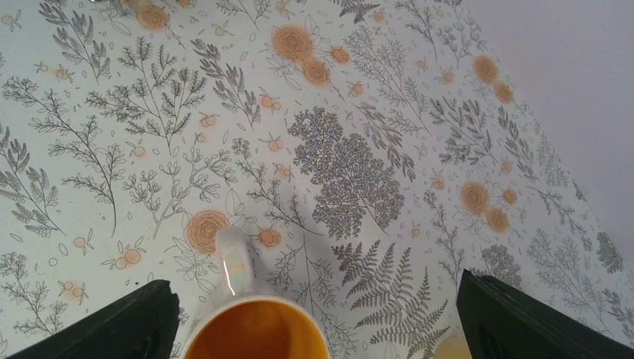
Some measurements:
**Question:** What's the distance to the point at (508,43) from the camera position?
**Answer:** Relative to the camera, the point at (508,43) sits at a depth of 42.4 cm.

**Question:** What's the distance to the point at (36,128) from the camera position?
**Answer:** Relative to the camera, the point at (36,128) sits at a depth of 27.2 cm.

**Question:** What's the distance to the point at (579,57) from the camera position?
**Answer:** Relative to the camera, the point at (579,57) sits at a depth of 36.6 cm.

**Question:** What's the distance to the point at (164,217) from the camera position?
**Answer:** Relative to the camera, the point at (164,217) sits at a depth of 28.7 cm.

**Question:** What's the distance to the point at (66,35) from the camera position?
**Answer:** Relative to the camera, the point at (66,35) sits at a depth of 29.2 cm.

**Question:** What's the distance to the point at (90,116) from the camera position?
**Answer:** Relative to the camera, the point at (90,116) sits at a depth of 28.5 cm.

